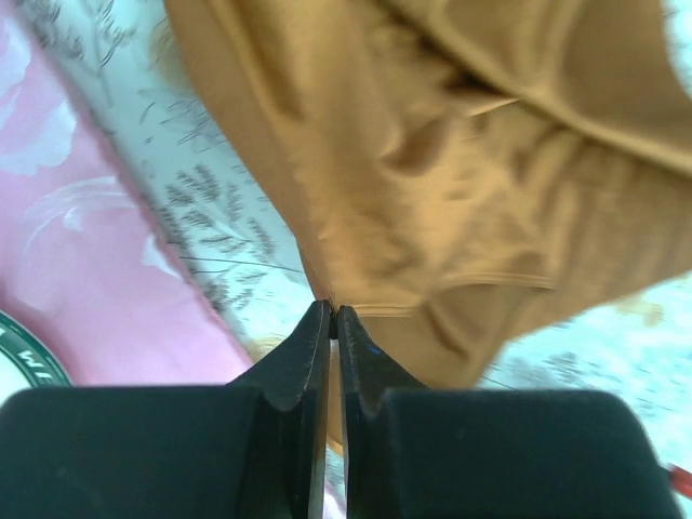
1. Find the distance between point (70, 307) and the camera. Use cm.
It's 22.4 cm away.
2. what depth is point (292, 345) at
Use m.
Maybe 0.104 m.
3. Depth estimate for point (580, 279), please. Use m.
That's 0.321 m.
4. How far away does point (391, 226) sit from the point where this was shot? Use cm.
Its depth is about 24.9 cm.
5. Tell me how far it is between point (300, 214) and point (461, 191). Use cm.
Roughly 9.8 cm in a straight line.
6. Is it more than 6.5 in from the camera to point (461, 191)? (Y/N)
Y.
